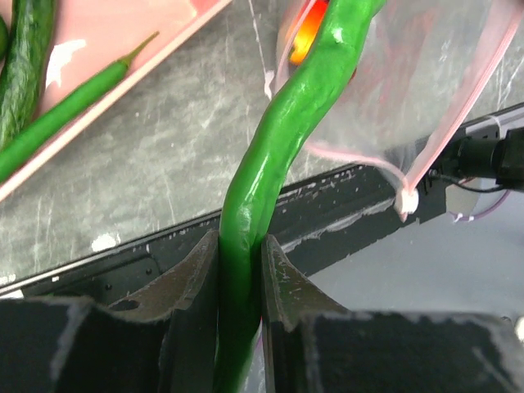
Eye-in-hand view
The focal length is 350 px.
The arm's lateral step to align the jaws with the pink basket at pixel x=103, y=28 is thirteen centimetres to the left.
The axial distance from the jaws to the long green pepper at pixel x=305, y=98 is four centimetres.
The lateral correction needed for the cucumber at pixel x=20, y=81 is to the left.
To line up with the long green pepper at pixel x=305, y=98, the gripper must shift right.
